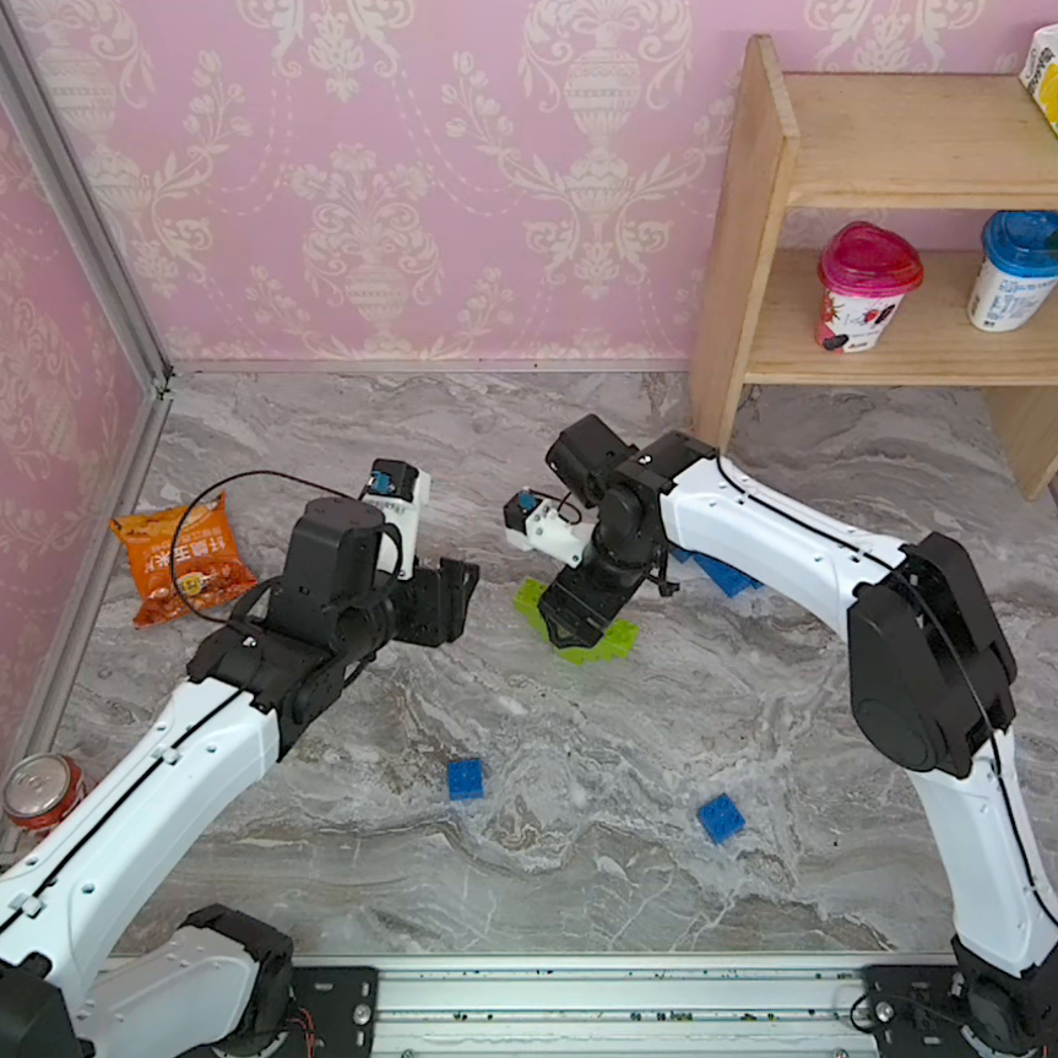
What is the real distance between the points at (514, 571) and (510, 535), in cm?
15.2
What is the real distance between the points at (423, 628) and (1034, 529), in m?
0.759
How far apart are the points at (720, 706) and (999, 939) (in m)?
0.335
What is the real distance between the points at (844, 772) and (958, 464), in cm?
44.6
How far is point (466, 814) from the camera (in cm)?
86.2
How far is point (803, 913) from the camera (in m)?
0.807
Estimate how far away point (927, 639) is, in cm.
59.2
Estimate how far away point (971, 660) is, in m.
0.579
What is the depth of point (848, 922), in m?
0.802
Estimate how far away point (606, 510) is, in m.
0.733
